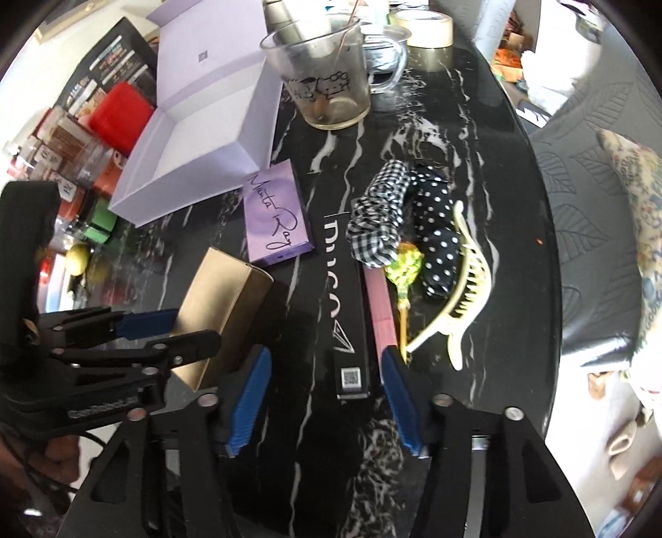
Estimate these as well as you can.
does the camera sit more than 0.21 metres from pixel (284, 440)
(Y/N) N
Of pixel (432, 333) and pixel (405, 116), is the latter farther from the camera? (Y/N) Y
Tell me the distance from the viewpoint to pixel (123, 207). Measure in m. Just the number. 0.238
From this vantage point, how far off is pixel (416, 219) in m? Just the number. 0.166
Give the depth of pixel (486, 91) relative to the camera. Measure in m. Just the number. 0.194
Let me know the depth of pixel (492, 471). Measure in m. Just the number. 0.050
